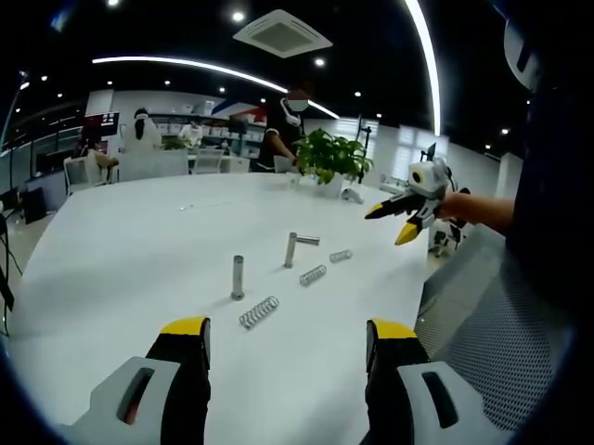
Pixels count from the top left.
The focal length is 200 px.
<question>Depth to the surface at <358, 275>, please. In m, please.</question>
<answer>approx. 0.325 m</answer>
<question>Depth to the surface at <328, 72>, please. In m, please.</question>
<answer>approx. 3.054 m</answer>
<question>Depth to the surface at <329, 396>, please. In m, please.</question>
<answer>approx. 0.125 m</answer>
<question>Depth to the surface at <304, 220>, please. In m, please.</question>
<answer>approx. 0.553 m</answer>
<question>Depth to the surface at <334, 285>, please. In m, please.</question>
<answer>approx. 0.291 m</answer>
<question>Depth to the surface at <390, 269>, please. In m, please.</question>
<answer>approx. 0.359 m</answer>
